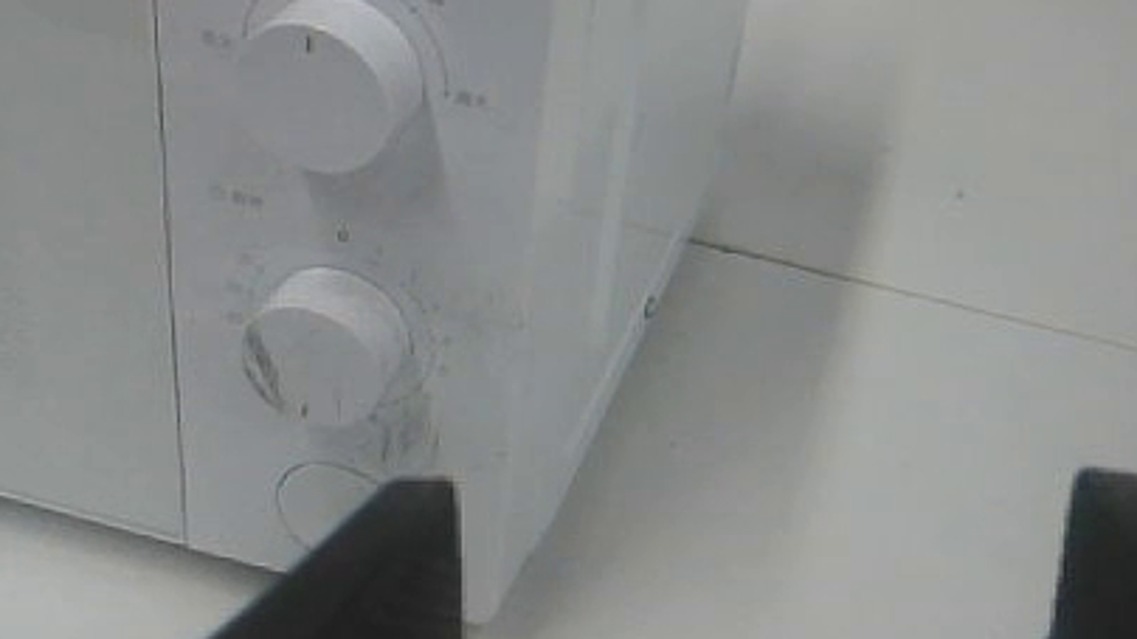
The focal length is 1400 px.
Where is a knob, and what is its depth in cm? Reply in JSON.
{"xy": [330, 68], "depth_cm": 30.1}
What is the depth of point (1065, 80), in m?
0.825
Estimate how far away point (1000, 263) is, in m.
0.636
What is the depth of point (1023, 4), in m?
0.919
